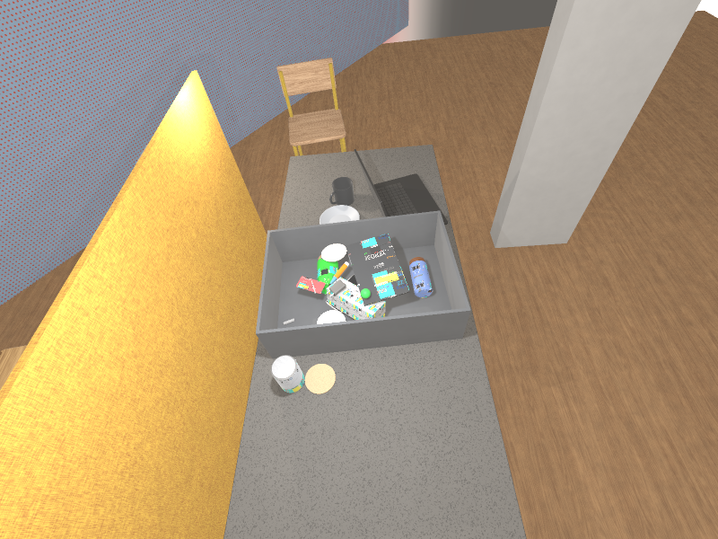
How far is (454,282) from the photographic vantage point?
109.7cm

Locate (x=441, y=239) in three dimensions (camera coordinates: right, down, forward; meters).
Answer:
(0.280, -0.103, 1.221)

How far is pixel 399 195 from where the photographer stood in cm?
152.7

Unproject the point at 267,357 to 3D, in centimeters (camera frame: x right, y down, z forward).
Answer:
(-29.0, 27.8, 113.8)

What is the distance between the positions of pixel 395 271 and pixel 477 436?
512mm

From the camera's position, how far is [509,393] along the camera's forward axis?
6.279ft

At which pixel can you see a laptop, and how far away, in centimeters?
(401, 195), 152.6 centimeters

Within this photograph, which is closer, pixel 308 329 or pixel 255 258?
pixel 308 329

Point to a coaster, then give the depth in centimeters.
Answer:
(319, 378), 107.5 centimeters

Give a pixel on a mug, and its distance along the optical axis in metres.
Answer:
(342, 195), 1.485 metres

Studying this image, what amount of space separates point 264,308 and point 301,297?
0.20 metres

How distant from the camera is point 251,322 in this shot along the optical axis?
1.91 meters

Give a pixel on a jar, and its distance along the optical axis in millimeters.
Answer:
[420, 278], 1194 millimeters

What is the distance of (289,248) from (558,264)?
191.9 cm

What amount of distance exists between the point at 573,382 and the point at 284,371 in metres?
1.68

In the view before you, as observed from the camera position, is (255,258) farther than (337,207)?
Yes

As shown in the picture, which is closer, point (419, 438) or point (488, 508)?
point (488, 508)

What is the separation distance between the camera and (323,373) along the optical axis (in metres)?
1.08

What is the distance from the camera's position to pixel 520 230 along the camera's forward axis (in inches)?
93.56

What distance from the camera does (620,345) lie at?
6.619 ft

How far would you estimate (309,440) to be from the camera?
3.202 feet
